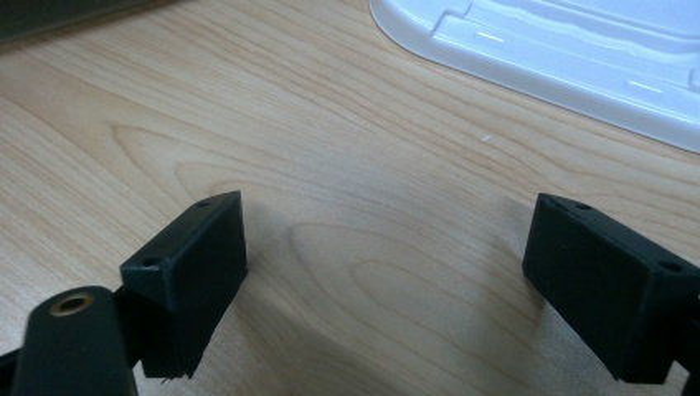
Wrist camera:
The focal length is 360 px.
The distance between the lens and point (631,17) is 0.136 m.
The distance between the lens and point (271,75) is 0.136 m.
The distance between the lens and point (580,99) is 0.124 m.
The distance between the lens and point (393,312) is 0.095 m.
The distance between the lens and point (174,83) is 0.135 m.
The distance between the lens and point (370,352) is 0.091 m.
